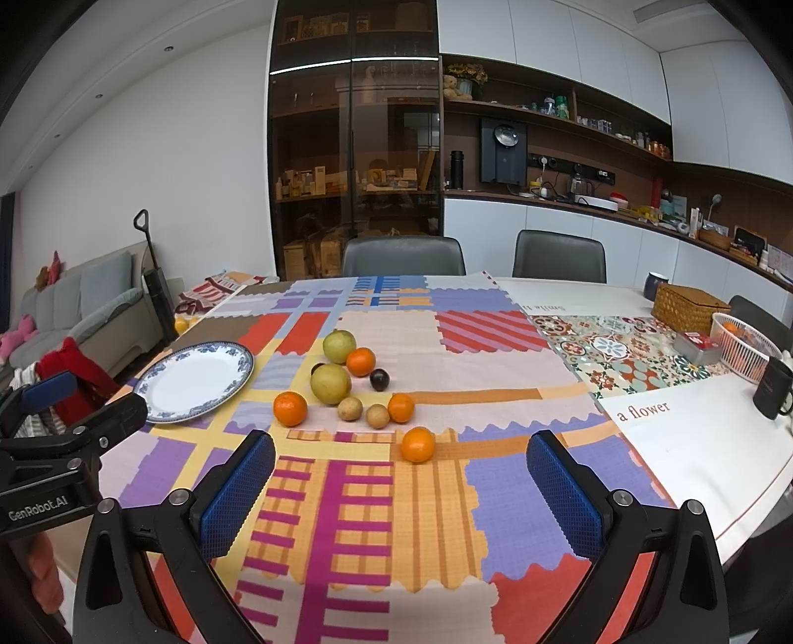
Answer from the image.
what is distance of the bright cloth at column 446, row 520 to the camera
Answer in inches. Leave out the unit.
8.9
How wide should I open the fingers to get around the fruit at column 343, row 390? Answer in inches. Leave out the unit.
2.0
what depth is the fruit at column 343, row 390 at
Answer in inches. Leave out the unit.
13.8
